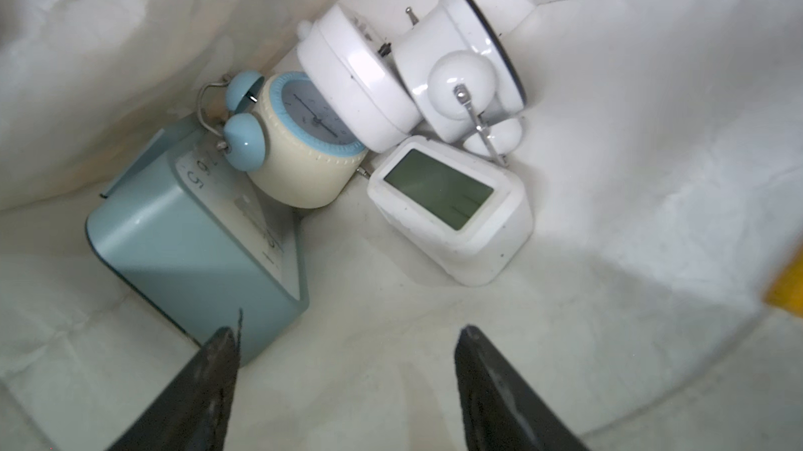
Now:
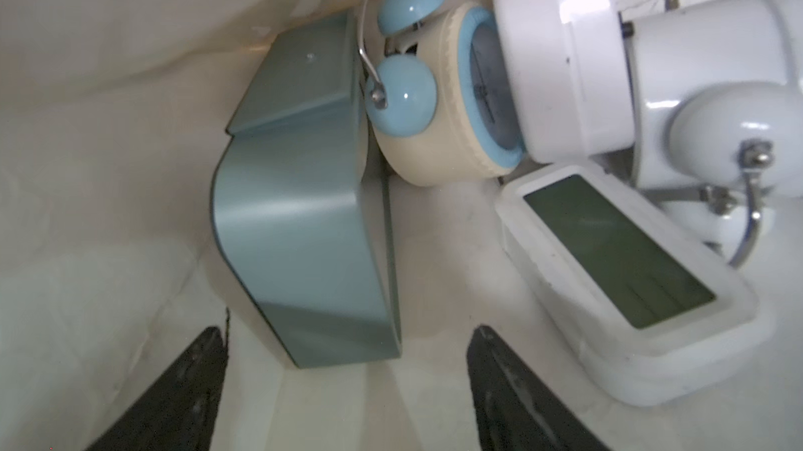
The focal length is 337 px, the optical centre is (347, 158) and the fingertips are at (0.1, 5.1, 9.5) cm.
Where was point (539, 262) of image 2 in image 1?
[399, 218]
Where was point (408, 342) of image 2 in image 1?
[321, 303]
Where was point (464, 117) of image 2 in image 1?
[292, 136]
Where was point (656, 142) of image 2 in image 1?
[432, 109]
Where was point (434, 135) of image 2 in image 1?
[287, 161]
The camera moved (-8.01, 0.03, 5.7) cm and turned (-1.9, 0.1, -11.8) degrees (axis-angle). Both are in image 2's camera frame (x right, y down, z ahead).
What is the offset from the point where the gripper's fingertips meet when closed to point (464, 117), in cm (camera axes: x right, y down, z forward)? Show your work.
Same point in image 1: (292, 136)
Lens distortion: small
Without the rotation = (292, 136) rotated by (1.9, -0.1, 11.8) degrees = (298, 114)
Parallax in x = 298 − 464 = -166 px
Pixels from centre = 298 − 347 = -49 px
Depth = (focal length × move right − pixels from centre × move ahead) ÷ parallax = (337 × (-8.01) − (-49) × 5.7) ÷ (-166) = (-2699.37 − (-279.3)) ÷ (-166) = -2420.07 ÷ (-166) = 14.6 cm
Right of the camera = (x − centre x) × depth ÷ focal length = (464 − 347) × 14.6 ÷ 337 = 5.1 cm
Down from the camera = (y − centre y) × depth ÷ focal length = (117 − 158) × 14.6 ÷ 337 = -1.8 cm
From the fingertips = (right, down, depth) − fingertips = (5.1, -1.8, 14.6) − (0.1, 5.1, 9.5) = (5.0, -6.9, 5.1) cm
Between the fingers? no
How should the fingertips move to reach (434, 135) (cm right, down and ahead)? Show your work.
Same point in image 1: (287, 161)
Lens distortion: small
Without the rotation = (287, 161) rotated by (1.9, -0.1, 11.8) degrees = (288, 137)
Parallax in x = 288 − 434 = -146 px
Pixels from centre = 288 − 347 = -59 px
Depth = (focal length × move right − pixels from centre × move ahead) ÷ parallax = (337 × (-8.01) − (-59) × 5.7) ÷ (-146) = (-2699.37 − (-336.3)) ÷ (-146) = -2363.07 ÷ (-146) = 16.2 cm
Right of the camera = (x − centre x) × depth ÷ focal length = (434 − 347) × 16.2 ÷ 337 = 4.2 cm
Down from the camera = (y − centre y) × depth ÷ focal length = (135 − 158) × 16.2 ÷ 337 = -1.1 cm
From the fingertips = (right, down, depth) − fingertips = (4.2, -1.1, 16.2) − (0.1, 5.1, 9.5) = (4.1, -6.2, 6.7) cm
Between the fingers? no
